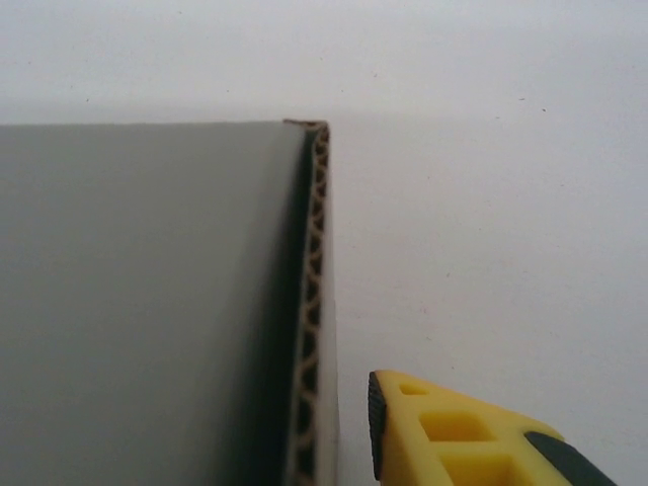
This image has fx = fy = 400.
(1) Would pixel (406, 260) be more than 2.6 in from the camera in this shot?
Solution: Yes.
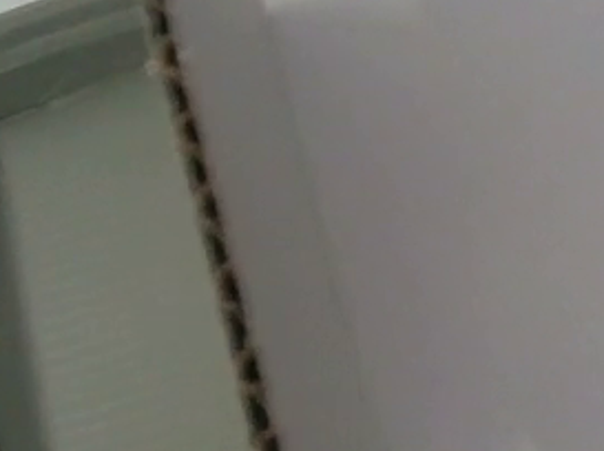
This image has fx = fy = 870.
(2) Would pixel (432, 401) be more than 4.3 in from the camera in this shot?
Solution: Yes.
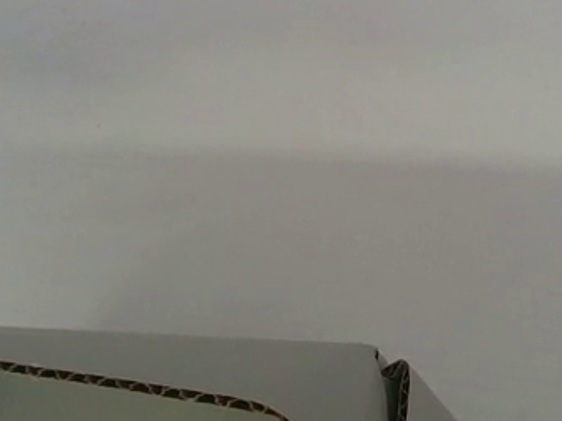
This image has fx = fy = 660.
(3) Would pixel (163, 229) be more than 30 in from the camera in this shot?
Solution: No.
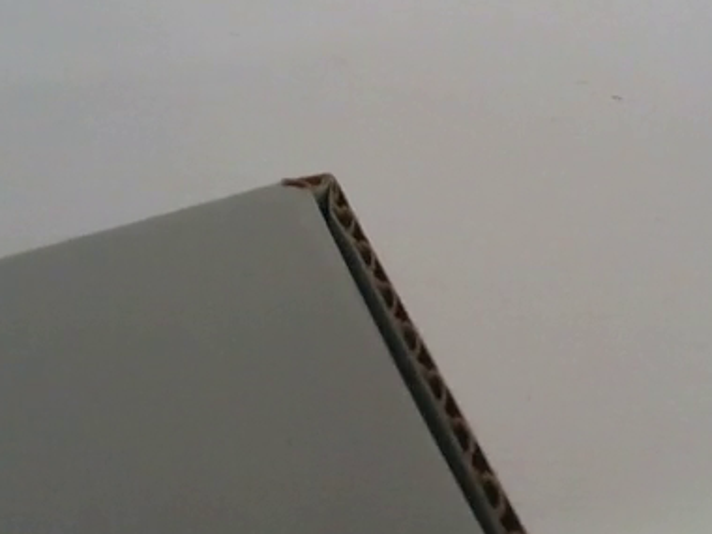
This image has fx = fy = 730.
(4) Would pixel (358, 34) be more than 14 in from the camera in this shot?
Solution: No.
